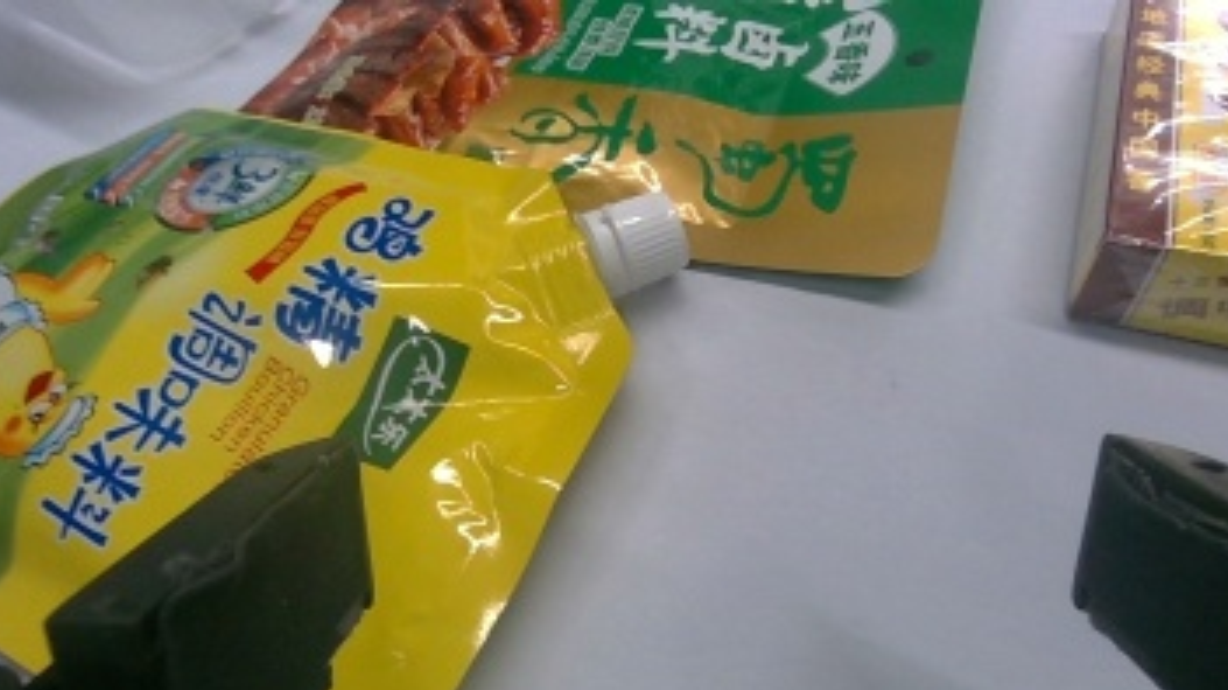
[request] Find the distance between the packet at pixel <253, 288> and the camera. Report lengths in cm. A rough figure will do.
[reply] approximately 17 cm
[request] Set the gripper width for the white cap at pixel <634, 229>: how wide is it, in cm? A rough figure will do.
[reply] approximately 2 cm
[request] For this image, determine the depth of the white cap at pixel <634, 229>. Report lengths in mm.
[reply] approximately 174 mm
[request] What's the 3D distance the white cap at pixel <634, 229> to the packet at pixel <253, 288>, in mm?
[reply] approximately 88 mm
